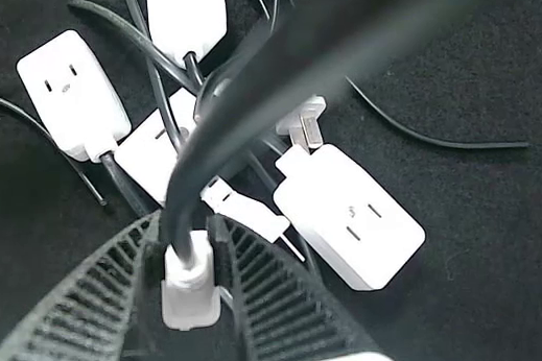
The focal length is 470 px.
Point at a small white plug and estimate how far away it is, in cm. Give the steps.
Location: (189, 291)
Opposite edges: (162, 280), (214, 280)
Size in the image = 214 - 162 = 52 px
True size ~ 1.3 cm
Depth = focal length * true size / size in the image = 470 * 1.3 / 52 = 11.8 cm
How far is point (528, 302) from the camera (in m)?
0.17
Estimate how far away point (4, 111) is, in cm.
20.9
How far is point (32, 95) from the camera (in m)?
0.19
